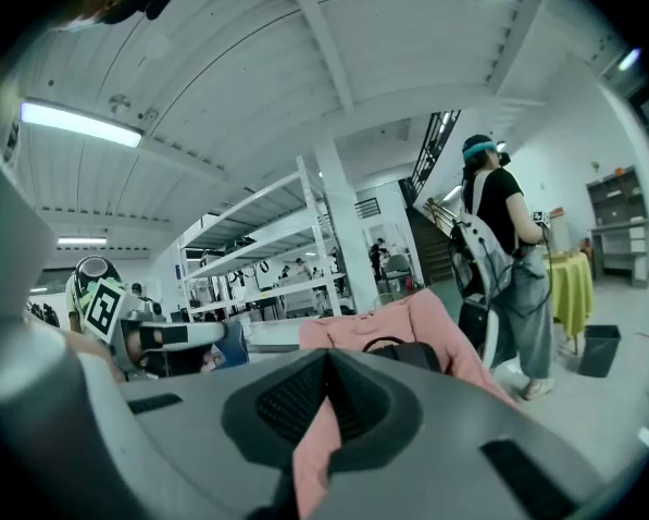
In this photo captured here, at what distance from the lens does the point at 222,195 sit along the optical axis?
229.8cm

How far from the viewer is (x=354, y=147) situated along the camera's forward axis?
6127 millimetres

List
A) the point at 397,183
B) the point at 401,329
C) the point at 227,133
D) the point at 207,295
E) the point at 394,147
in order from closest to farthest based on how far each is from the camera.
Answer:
1. the point at 401,329
2. the point at 227,133
3. the point at 207,295
4. the point at 394,147
5. the point at 397,183

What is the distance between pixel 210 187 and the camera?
7.521ft

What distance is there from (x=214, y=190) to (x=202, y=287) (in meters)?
3.831

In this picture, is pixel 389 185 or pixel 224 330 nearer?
pixel 224 330

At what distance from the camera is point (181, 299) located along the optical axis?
3.906 m

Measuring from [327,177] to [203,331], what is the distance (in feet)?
5.805

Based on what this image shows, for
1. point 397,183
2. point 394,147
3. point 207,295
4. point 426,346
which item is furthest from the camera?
point 397,183

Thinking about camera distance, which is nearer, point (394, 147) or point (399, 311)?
point (399, 311)

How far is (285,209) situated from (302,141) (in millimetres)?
900

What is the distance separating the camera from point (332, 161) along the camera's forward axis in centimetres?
163.0

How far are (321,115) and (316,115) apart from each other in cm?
5.7

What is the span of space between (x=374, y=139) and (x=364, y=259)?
658.5 centimetres

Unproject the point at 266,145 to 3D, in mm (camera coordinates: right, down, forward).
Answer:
(-783, -1547, 1902)

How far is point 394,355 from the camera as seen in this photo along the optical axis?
1.423 ft

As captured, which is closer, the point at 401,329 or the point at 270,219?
the point at 401,329

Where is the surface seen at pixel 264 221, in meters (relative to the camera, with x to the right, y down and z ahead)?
(-0.726, -0.469, 1.905)

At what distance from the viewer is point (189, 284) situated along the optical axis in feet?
14.146

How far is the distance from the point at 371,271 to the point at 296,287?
726 mm

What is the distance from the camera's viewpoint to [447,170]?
3077 millimetres

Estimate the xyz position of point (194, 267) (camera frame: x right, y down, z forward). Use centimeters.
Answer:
(-449.8, 21.9, 482.4)

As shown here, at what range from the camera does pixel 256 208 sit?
4.964ft
